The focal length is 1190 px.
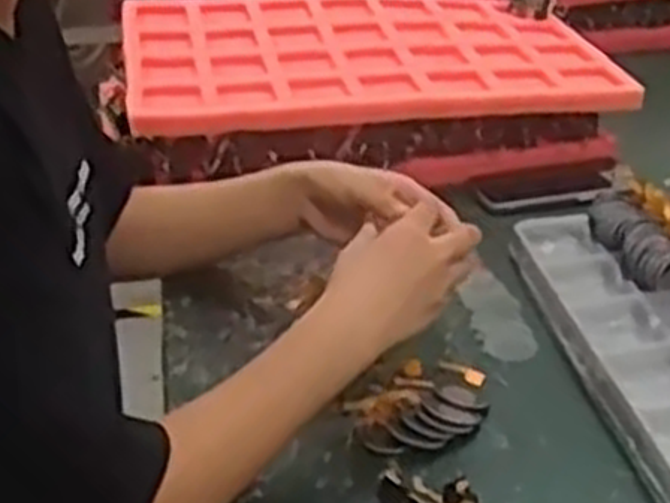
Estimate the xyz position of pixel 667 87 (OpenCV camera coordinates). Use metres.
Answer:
(0.445, -0.219, 1.558)

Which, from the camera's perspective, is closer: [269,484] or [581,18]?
[269,484]

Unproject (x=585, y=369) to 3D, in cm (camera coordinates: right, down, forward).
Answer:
(18.1, 8.5, 85.6)

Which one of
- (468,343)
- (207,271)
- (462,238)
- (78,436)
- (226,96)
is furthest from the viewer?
(226,96)

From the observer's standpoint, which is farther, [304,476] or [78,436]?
[304,476]

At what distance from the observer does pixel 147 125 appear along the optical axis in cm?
112.8

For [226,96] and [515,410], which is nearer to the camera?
[515,410]

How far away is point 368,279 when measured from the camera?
2.572ft

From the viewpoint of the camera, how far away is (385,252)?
79.9cm

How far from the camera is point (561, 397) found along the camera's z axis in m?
0.842

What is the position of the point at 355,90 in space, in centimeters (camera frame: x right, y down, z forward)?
(2.0, -15.8, 116.1)

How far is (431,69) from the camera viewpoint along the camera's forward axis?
1.198 metres

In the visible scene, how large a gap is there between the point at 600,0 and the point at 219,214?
2.354 feet

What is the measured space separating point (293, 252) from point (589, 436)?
0.341m

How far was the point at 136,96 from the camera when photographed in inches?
44.84

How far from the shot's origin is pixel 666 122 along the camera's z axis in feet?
5.168

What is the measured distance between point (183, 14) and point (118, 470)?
74.8cm

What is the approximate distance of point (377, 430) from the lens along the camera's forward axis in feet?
2.652

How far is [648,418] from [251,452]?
259 millimetres

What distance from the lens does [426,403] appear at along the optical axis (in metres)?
0.829

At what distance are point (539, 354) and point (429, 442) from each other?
13.9 cm

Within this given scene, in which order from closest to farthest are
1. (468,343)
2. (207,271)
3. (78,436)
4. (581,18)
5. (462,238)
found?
1. (78,436)
2. (462,238)
3. (468,343)
4. (207,271)
5. (581,18)

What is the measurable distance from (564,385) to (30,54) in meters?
0.434
